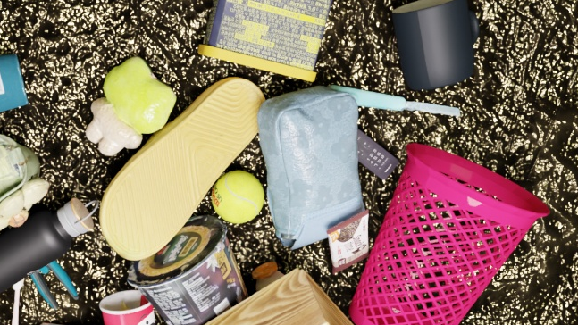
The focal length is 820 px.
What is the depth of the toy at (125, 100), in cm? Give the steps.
Edges: (89, 140), (156, 77)
True span ~ 10.9 cm
Apparent span = sqrt((156 - 89)**2 + (140 - 77)**2) = 92 px
Distance from the camera = focal length * true span / apparent span = 820 * 10.9 / 92 = 97.2 cm
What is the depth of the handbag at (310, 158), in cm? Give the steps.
Edges: (301, 89), (321, 240)
True span ~ 18.4 cm
Apparent span = sqrt((321 - 301)**2 + (240 - 89)**2) = 152 px
Distance from the camera = focal length * true span / apparent span = 820 * 18.4 / 152 = 99.3 cm
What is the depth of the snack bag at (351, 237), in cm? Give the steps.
Edges: (366, 210), (333, 273)
True span ~ 8.9 cm
Apparent span = sqrt((366 - 333)**2 + (273 - 210)**2) = 71 px
Distance from the camera = focal length * true span / apparent span = 820 * 8.9 / 71 = 102.8 cm
